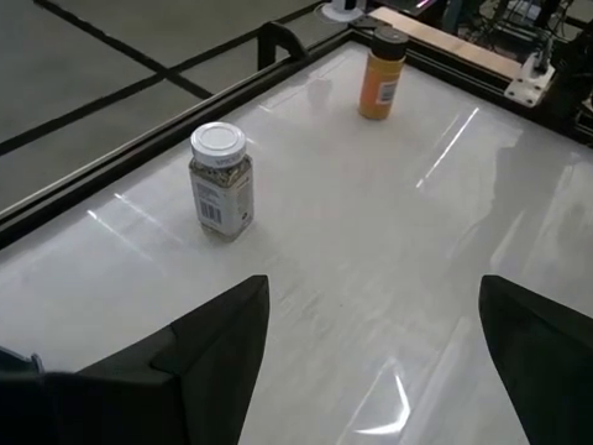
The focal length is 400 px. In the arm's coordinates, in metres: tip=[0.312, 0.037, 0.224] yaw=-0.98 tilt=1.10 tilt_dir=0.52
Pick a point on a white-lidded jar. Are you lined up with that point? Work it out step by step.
White-lidded jar: at (219, 179)
Where the gripper would land if it went straight down: below the image
Gap right in the image ≈ -0.095 m
Gap up in the image ≈ 0.195 m
Image right, in the arm's axes = (cos(yaw), sin(yaw)) = (cos(-0.98), sin(-0.98)) = (0.557, -0.830)
Image up, in the arm's axes = (-sin(yaw), cos(yaw)) = (0.830, 0.557)
Move = gap right × image right + gap up × image up = -0.095 × (0.557, -0.830) + 0.195 × (0.830, 0.557) = (0.109, 0.187) m
Goal = tip + move = (0.312, 0.037) + (0.109, 0.187) = (0.421, 0.224) m
Length of the move = √(0.109² + 0.187²) = 0.216 m
Lined up (within 0.02 m)? 0.216 ≥ 0.02, so no
